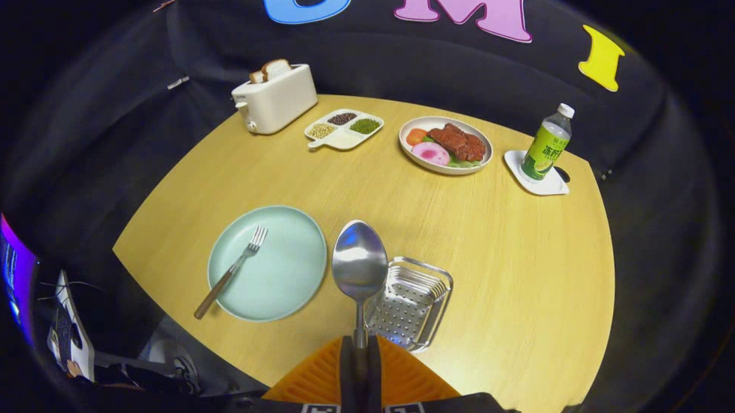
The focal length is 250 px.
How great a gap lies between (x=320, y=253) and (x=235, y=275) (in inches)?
5.85

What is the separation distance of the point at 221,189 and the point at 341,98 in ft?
1.563

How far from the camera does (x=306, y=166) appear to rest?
0.504m

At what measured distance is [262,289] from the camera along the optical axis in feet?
1.069

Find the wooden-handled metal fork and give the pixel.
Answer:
[232,270]

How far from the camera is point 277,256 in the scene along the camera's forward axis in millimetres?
362

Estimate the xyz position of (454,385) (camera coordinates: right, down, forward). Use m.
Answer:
(0.117, 0.260, 0.223)

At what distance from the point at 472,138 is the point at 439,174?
13.0 centimetres

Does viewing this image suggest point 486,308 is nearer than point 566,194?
Yes

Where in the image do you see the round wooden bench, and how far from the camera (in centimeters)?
(492, 261), 33.3 centimeters

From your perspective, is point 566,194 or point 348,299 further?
point 566,194

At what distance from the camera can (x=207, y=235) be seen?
406mm

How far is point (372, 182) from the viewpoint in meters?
0.457

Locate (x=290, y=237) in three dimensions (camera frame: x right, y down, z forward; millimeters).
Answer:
(-125, 55, 381)

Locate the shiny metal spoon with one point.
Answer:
(360, 261)

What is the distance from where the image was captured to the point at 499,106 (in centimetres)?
56.2

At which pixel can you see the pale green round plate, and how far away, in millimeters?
(281, 276), 339 millimeters

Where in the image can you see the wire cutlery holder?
(413, 302)

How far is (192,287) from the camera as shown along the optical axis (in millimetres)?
333

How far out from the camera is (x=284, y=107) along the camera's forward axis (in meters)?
0.574

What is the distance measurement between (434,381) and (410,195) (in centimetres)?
37.3

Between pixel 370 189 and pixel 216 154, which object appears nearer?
pixel 370 189
